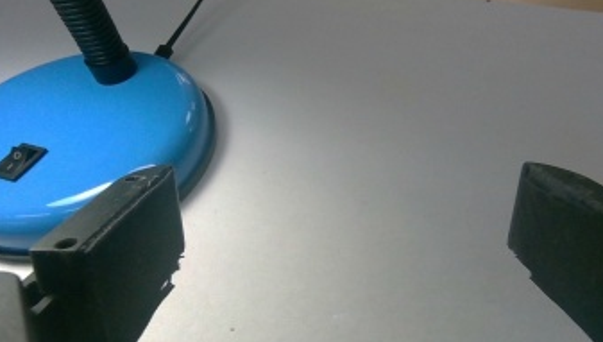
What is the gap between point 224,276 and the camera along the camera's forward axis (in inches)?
6.66

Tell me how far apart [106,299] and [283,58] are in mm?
232

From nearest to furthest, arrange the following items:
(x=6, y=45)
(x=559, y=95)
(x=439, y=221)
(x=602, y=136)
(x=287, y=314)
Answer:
(x=287, y=314) < (x=439, y=221) < (x=602, y=136) < (x=559, y=95) < (x=6, y=45)

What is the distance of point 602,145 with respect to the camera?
0.202 meters

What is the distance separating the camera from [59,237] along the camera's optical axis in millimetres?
66

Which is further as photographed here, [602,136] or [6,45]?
[6,45]

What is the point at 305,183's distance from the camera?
0.200 m

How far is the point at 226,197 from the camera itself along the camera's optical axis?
198 millimetres

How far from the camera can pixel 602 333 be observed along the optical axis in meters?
0.067

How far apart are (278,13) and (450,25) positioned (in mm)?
133

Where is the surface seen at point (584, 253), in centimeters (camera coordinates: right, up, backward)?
(5.4, -1.6, -7.1)

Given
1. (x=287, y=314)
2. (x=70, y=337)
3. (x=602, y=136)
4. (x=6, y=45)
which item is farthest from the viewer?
(x=6, y=45)

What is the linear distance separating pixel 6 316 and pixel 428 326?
0.137m

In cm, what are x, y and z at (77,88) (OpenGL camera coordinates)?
(-12.5, 4.6, -22.4)

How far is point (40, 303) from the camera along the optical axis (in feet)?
0.204

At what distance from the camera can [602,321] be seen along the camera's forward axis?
0.067 meters

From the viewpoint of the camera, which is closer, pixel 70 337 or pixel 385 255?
pixel 70 337

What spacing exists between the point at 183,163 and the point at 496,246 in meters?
0.152

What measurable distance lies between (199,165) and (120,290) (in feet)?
0.454

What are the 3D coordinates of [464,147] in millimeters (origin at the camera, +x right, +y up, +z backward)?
(89, 13, -208)

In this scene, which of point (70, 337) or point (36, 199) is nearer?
point (70, 337)

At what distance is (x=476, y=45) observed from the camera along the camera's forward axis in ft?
0.885

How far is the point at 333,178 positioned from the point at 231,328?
88mm
